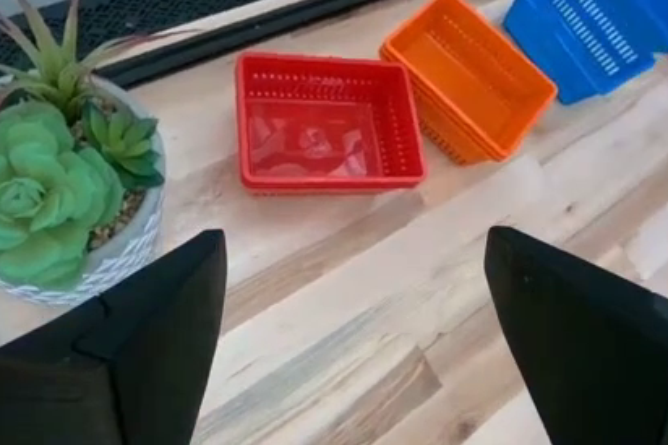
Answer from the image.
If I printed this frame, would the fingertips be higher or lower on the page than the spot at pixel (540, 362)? Higher
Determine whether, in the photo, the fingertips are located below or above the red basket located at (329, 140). Below
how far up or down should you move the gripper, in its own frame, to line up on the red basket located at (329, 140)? Down 94 millimeters
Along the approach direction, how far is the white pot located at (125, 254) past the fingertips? 178 millimeters
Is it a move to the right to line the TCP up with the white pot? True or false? False
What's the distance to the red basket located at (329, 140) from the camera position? 492 millimeters
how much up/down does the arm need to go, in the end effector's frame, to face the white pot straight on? Down 103 millimeters
